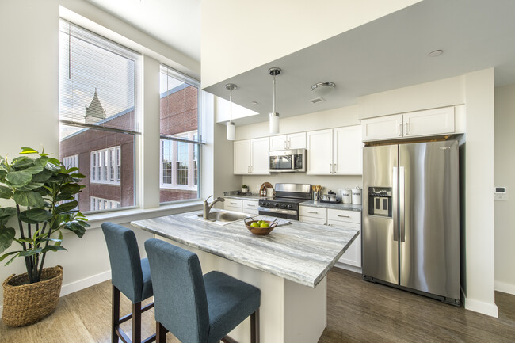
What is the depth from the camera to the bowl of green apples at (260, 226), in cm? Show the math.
Opposite edges: (243, 221), (277, 224)
Real size parallel to the image plane ≈ 25.9 cm
Size in the image = √((277 - 243)² + (224 - 221)²) = 34 px
Focal length ≈ 200 px
Depth = focal length · real size / size in the image = 200 · 25.9 / 34 = 152.4 cm
